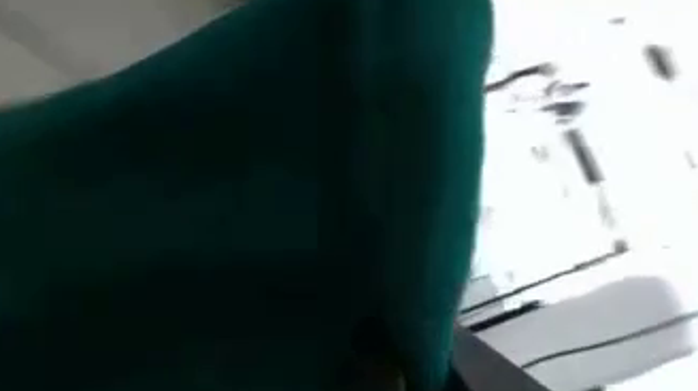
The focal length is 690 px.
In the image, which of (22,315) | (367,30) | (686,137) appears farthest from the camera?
(686,137)

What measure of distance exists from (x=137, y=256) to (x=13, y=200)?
2.9 centimetres

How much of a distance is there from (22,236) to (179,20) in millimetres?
3892

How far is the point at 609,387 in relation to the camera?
3.047m

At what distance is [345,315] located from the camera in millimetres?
117

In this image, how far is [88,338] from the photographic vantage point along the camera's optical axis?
5.25 inches

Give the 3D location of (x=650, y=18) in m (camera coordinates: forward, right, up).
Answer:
(3.239, 1.403, 0.824)

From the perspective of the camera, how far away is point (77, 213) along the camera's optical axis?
0.435 feet

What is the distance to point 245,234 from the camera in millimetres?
122

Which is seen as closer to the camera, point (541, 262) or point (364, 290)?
point (364, 290)

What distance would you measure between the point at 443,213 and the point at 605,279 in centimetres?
326.5

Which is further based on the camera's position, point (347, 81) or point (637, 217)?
point (637, 217)

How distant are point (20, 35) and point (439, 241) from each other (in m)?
2.603

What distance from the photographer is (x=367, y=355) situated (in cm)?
8.7

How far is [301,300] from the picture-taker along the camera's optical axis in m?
0.120

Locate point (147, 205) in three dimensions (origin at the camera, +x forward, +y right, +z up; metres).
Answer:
(0.128, -0.037, -0.002)

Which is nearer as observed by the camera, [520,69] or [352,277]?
[352,277]

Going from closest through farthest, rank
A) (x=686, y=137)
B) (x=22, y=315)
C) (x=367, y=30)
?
(x=367, y=30) < (x=22, y=315) < (x=686, y=137)

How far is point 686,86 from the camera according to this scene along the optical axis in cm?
316.4

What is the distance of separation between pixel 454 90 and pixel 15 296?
3.81 inches

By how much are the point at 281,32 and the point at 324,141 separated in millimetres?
19

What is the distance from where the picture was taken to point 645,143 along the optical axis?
3173 millimetres

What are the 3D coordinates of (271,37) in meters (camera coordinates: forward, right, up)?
(0.115, -0.013, 0.026)
